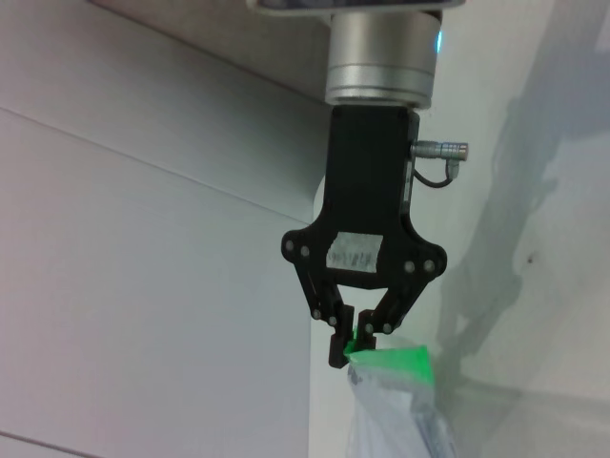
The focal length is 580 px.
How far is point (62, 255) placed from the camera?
61.0cm

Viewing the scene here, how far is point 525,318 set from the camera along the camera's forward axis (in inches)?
11.49

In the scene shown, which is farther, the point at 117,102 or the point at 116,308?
the point at 117,102

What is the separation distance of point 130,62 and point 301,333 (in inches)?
20.71

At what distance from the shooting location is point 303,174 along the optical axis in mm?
933

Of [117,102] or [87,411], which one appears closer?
[87,411]

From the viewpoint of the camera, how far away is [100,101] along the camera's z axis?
82.3 centimetres

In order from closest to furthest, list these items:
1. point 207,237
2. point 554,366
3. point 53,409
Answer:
point 554,366 < point 53,409 < point 207,237

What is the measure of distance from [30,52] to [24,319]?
1.497 feet

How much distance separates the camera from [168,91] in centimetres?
91.7

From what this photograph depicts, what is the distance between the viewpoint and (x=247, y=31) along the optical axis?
1009 mm

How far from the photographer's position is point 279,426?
57.5cm

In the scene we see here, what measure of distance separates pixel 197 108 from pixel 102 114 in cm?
16.5

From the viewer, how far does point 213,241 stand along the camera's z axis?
0.727 metres

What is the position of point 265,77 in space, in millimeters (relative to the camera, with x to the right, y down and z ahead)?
(-62, -286, 1081)

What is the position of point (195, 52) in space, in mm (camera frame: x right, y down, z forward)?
(-184, -319, 1044)

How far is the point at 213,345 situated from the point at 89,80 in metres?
0.461

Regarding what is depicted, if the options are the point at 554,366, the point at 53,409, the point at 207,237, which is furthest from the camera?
the point at 207,237

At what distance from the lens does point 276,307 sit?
2.281 ft

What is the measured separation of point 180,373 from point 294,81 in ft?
2.217

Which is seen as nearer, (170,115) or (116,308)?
(116,308)

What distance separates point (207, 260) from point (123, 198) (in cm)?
12.8

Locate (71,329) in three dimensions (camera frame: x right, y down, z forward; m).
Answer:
(-0.214, 0.092, 0.551)
